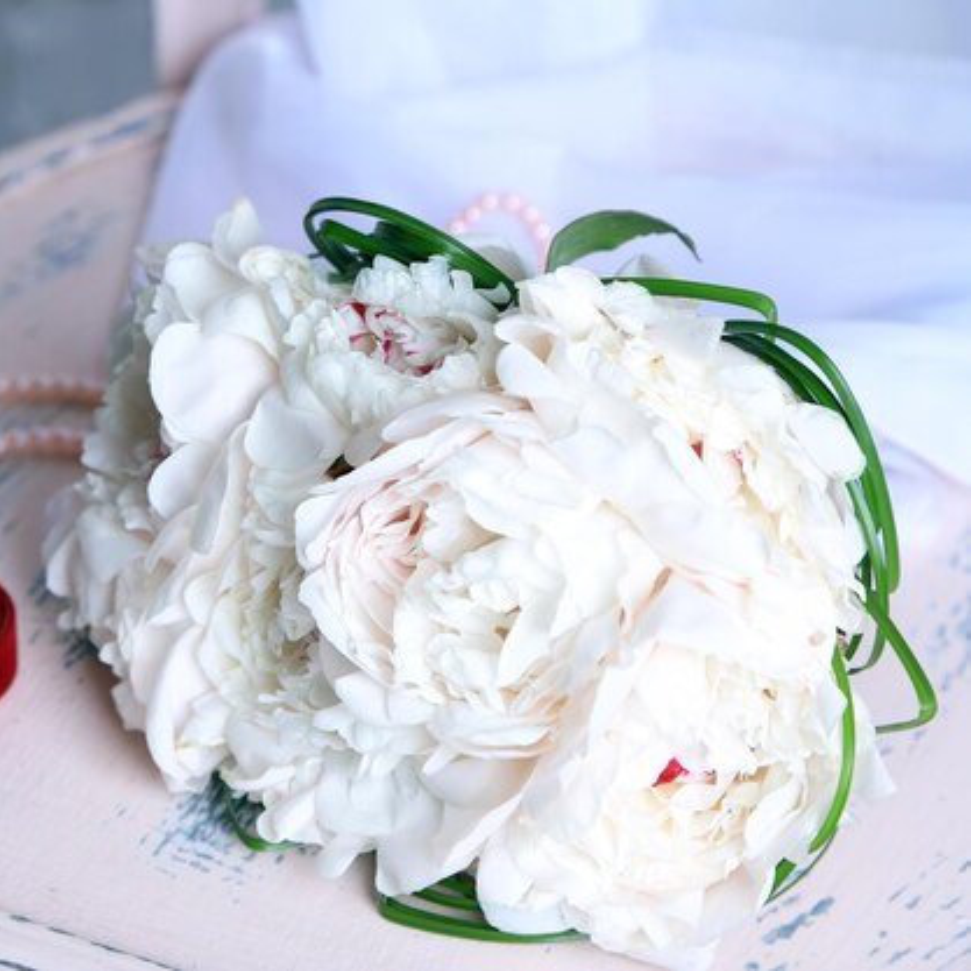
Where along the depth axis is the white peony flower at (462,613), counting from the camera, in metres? 0.633 metres
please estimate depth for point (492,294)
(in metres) 0.681 metres
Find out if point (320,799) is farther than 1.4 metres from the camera nope
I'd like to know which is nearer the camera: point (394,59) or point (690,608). point (690,608)
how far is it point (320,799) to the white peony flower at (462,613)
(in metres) 0.067 metres
